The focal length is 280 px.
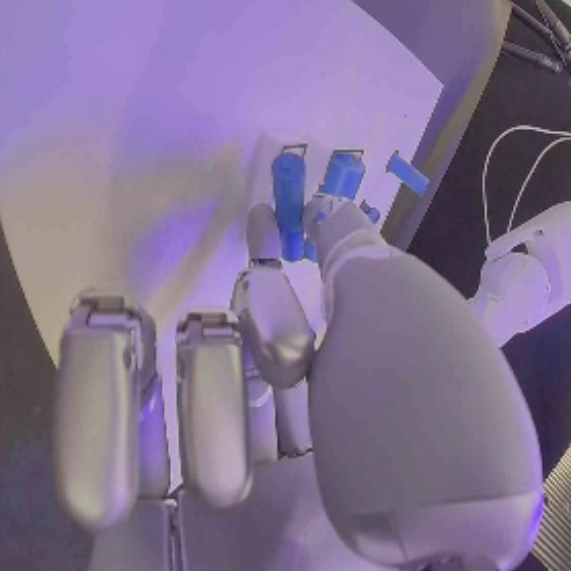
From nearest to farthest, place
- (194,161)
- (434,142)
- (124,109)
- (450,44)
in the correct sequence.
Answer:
(124,109)
(194,161)
(450,44)
(434,142)

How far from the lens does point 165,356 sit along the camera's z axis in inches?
6.38

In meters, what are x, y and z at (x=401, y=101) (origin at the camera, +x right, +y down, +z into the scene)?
(0.103, -0.137, 0.219)

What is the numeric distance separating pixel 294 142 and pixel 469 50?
354 millimetres

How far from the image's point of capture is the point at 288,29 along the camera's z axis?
10.7cm

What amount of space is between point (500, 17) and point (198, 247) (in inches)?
23.72

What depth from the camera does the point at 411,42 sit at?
179 millimetres

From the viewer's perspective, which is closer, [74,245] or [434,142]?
[74,245]

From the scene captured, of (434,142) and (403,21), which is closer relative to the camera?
(403,21)

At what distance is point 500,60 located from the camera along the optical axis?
1.526 ft

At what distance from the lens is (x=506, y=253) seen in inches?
11.72

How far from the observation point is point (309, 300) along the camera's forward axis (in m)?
0.300

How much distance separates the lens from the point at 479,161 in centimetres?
56.7

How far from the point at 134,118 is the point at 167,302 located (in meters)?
0.081

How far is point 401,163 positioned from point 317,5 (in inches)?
6.63

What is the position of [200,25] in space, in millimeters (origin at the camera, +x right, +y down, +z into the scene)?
(-32, -73, 81)

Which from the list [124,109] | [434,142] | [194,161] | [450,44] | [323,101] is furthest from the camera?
[434,142]

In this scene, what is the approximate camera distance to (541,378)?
2.401ft

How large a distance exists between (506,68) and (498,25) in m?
0.199

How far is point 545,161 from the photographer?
1.472 ft

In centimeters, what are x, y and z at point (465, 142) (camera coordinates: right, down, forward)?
(45.6, -30.2, 58.0)

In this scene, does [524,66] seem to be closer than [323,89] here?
No

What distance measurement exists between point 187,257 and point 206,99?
2.50 inches
